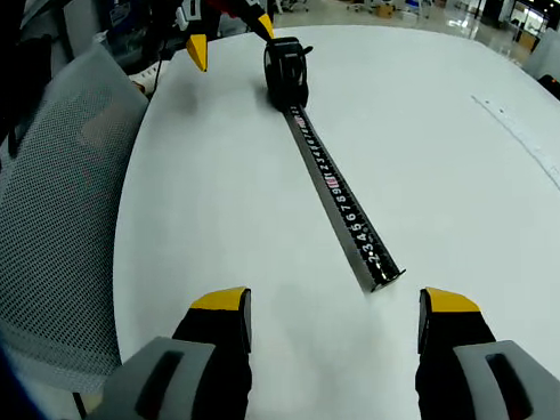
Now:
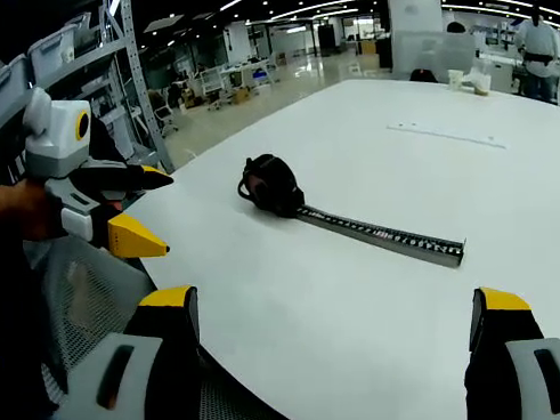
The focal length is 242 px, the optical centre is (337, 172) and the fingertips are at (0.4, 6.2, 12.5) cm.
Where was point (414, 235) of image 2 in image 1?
[360, 211]
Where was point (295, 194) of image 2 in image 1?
[299, 89]
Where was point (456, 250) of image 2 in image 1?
[384, 271]
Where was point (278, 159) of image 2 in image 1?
[298, 47]
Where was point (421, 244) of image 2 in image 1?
[356, 228]
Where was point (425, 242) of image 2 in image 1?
[363, 230]
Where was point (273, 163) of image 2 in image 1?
[289, 47]
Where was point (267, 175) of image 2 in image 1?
[276, 54]
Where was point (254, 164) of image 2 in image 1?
[273, 41]
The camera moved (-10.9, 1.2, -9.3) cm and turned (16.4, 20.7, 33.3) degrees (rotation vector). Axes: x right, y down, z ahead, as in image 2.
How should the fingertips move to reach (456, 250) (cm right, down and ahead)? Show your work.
Match in image 1: (384, 271)
Lens distortion: too large to triangulate
Depth by eye ≈ 24.2 cm
Right of the camera ≈ 13.6 cm
Down from the camera ≈ 8.8 cm
From the fingertips = (right, down, depth) - fingertips = (13.6, 8.8, 24.2) - (0.4, 6.2, 12.5) = (13.2, 2.6, 11.7) cm
Between the fingers? no
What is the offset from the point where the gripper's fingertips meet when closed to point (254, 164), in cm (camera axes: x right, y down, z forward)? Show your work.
Match in image 1: (273, 41)
Lens distortion: too large to triangulate
Depth by eye ≈ 33.5 cm
Right of the camera ≈ -11.9 cm
Down from the camera ≈ -1.1 cm
From the fingertips = (right, down, depth) - fingertips = (-11.9, -1.1, 33.5) - (0.4, 6.2, 12.5) = (-12.3, -7.3, 21.0) cm
Between the fingers? no
